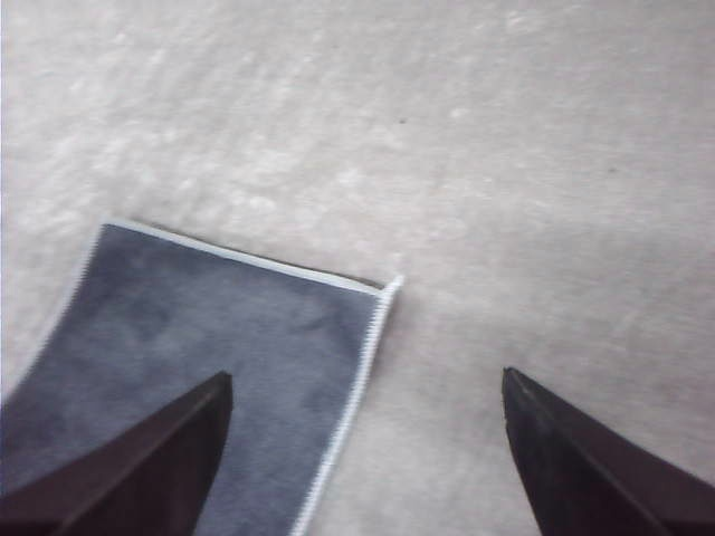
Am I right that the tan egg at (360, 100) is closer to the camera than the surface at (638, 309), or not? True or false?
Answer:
This image doesn't seem to have a tan egg in it.
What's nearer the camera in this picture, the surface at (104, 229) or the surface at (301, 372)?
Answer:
Between the surface at (301, 372) and the surface at (104, 229), the nearer to the camera turns out to be the surface at (301, 372).
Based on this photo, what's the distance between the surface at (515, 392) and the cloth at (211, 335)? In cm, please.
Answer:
The real-world distance between the surface at (515, 392) and the cloth at (211, 335) is approximately 25.9cm.
